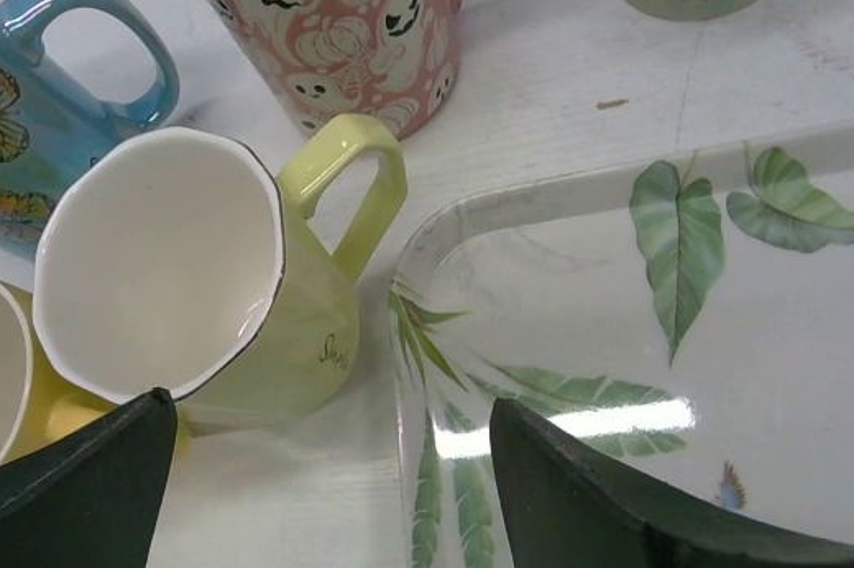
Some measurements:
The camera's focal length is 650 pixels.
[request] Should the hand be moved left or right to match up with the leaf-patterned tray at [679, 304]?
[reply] right
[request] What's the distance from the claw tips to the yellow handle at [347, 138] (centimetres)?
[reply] around 8.7 centimeters
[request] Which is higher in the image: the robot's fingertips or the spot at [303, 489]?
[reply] the robot's fingertips
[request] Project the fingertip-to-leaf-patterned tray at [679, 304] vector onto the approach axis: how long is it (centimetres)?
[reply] around 8.1 centimeters
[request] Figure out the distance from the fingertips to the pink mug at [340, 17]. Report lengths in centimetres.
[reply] around 13.3 centimeters
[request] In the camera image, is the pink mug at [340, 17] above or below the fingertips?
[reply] above
